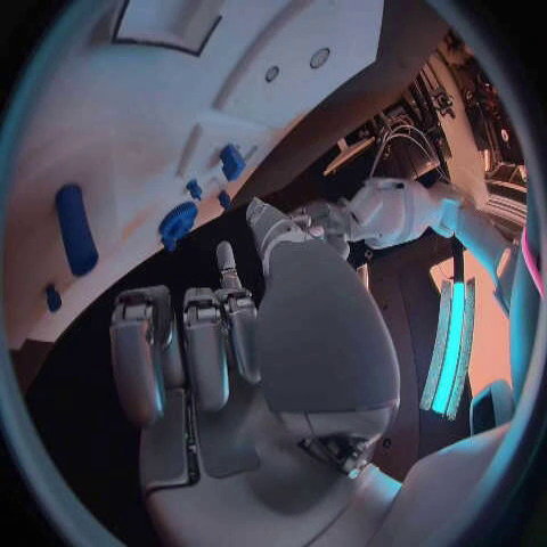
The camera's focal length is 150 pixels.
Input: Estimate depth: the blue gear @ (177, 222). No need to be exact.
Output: 19 cm.
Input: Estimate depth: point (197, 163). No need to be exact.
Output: 13 cm.
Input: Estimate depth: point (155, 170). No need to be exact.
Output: 10 cm.
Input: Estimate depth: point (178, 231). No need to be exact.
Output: 20 cm.
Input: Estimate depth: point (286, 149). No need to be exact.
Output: 28 cm.
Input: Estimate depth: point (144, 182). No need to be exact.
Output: 10 cm.
